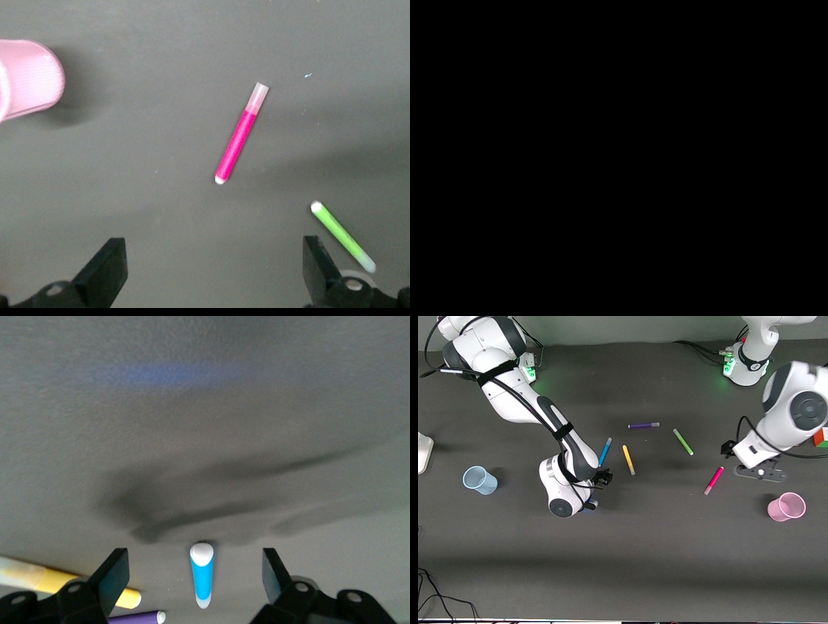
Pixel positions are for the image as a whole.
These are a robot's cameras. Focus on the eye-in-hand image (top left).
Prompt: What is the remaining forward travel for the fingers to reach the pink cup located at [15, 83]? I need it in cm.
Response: Around 12.2 centimetres forward.

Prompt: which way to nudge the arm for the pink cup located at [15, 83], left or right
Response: Easy: left.

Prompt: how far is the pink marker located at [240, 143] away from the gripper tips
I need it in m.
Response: 0.218 metres.

